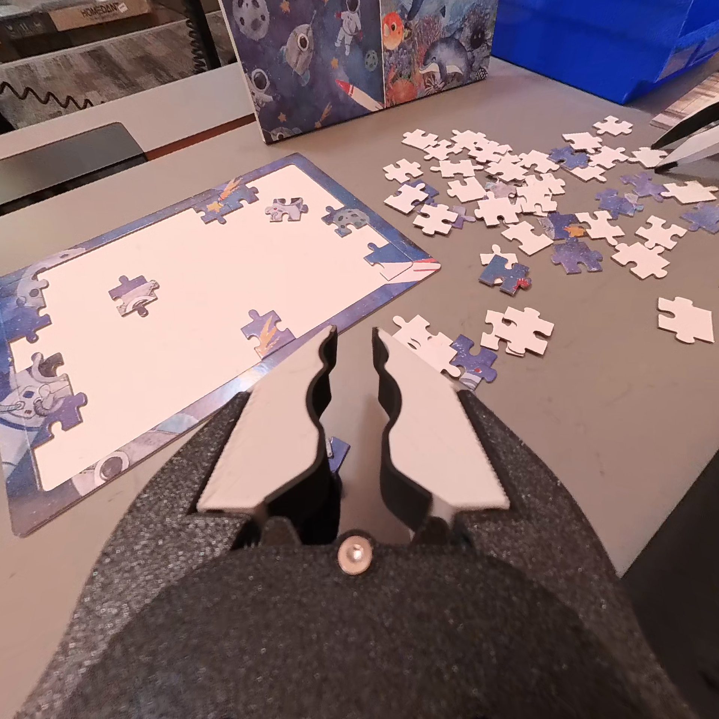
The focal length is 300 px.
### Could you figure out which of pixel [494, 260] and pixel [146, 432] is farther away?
pixel [494, 260]

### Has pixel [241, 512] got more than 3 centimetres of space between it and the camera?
yes

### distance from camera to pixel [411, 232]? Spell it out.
twenty-six centimetres

